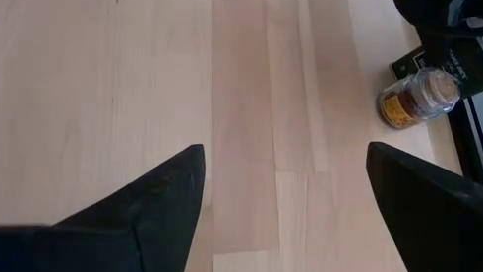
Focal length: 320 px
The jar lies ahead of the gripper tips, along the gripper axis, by 5.6in.
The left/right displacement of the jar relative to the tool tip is 4.8in right.
